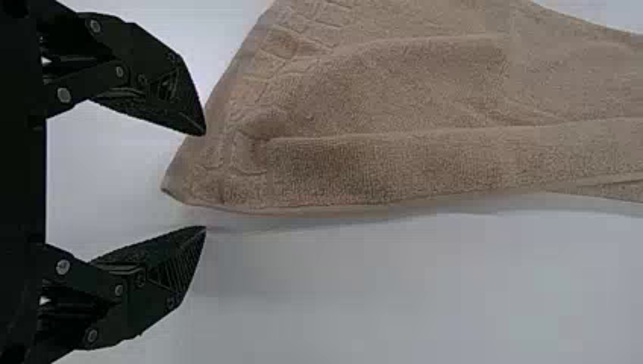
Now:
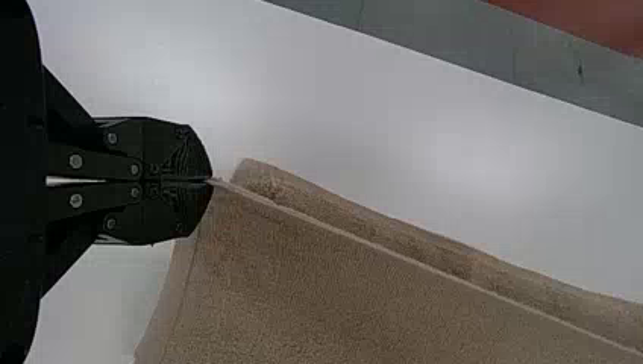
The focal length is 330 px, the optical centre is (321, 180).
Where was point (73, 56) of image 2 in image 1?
out of view
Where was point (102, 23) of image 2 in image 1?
out of view
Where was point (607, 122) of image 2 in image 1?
out of view
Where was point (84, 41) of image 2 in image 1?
out of view
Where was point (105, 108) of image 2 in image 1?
out of view
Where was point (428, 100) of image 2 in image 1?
out of view
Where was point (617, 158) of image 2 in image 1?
out of view
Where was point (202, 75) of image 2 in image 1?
out of view
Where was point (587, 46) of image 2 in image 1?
out of view
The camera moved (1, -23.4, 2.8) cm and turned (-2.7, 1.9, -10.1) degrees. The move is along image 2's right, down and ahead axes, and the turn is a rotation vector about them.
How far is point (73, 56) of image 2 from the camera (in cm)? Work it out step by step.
Same point in image 1: out of view, so can't triangulate
Depth by eye ≈ 29.2 cm
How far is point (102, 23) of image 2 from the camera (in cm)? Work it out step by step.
Same point in image 1: out of view, so can't triangulate
Depth by eye ≈ 31.2 cm
